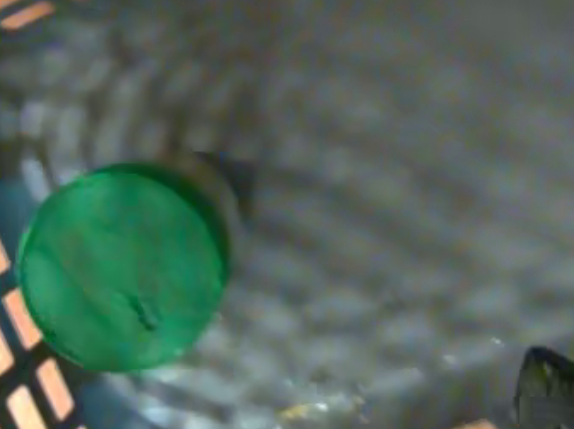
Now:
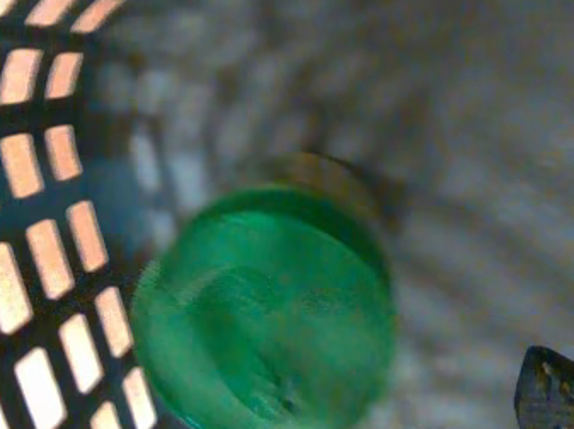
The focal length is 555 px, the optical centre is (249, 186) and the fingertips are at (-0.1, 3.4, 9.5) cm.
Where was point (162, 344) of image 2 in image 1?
[40, 293]
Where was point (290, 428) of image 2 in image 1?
[152, 344]
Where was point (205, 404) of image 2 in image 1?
[82, 338]
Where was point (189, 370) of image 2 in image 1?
[67, 312]
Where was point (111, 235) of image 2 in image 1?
[11, 245]
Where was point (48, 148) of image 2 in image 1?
out of view
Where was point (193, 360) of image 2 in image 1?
[68, 304]
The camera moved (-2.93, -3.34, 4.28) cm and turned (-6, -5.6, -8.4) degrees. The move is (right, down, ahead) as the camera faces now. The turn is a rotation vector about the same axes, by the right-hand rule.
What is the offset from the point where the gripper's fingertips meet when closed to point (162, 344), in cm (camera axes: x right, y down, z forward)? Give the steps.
In image 1: (40, 293)
Lens distortion: small
Without the rotation = (40, 293) rotated by (6, 5.6, 8.4) degrees = (93, 205)
Disparity in y = 205 - 344 = -139 px
Pixels from centre = 205 - 186 = 19 px
Depth = (focal length × move down - pixels from centre × move ahead) / disparity = (555 × (-3.34) - 19 × 4.28) / (-139) = (-1853.7 - 81.32) / (-139) = -1935.02 / (-139) = 13.9 cm
Right of the camera = (x - centre x) × depth / focal length = (162 - 249) × 13.9 / 555 = -2.2 cm
Down from the camera = (y - centre y) × depth / focal length = (344 - 186) × 13.9 / 555 = 4.0 cm
Offset = (right, down, depth) - fingertips = (-2.2, 4.0, 13.9) - (-0.1, 3.4, 9.5) = (-2.1, 0.6, 4.4) cm
Is that point where the fingertips would close? no
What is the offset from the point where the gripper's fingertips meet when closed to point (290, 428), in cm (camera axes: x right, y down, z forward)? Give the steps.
In image 1: (152, 344)
Lens distortion: small
Without the rotation = (152, 344) rotated by (6, 5.6, 8.4) degrees = (192, 270)
Disparity in y = 270 - 428 = -158 px
Pixels from centre = 270 - 186 = 84 px
Depth = (focal length × move down - pixels from centre × move ahead) / disparity = (555 × (-3.34) - 84 × 4.28) / (-158) = (-1853.7 - 359.52) / (-158) = -2213.22 / (-158) = 14.0 cm
Right of the camera = (x - centre x) × depth / focal length = (290 - 249) × 14.0 / 555 = 1.0 cm
Down from the camera = (y - centre y) × depth / focal length = (428 - 186) × 14.0 / 555 = 6.1 cm
Offset = (right, down, depth) - fingertips = (1.0, 6.1, 14.0) - (-0.1, 3.4, 9.5) = (1.1, 2.7, 4.5) cm
Is that point where the fingertips would close? no
